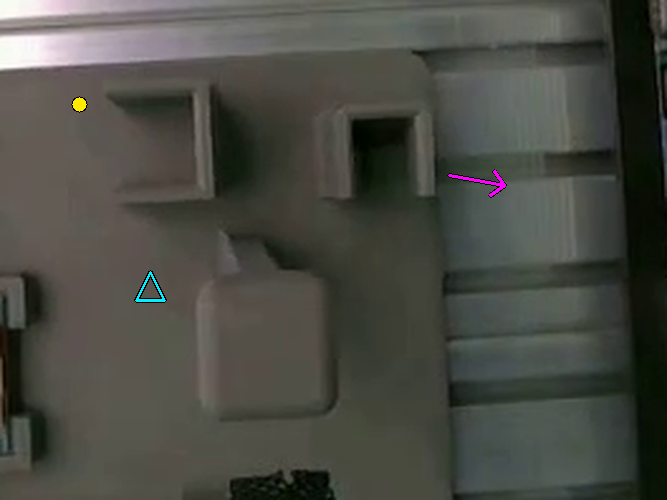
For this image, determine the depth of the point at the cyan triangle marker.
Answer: Approx. 35.0 cm
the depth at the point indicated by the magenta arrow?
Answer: Approx. 36.7 cm
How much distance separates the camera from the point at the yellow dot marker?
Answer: Approx. 34.1 cm
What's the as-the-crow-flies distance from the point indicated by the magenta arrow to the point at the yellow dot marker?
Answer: Approx. 15.4 cm
